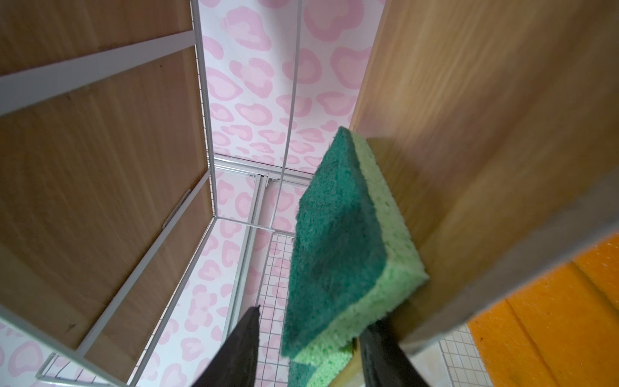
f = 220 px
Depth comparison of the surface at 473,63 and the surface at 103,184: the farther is the surface at 103,184.
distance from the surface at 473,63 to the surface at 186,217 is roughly 0.258 metres
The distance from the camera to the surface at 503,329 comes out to 0.245 metres.
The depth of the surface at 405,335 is 0.073 metres.
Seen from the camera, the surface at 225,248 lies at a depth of 0.619 metres.
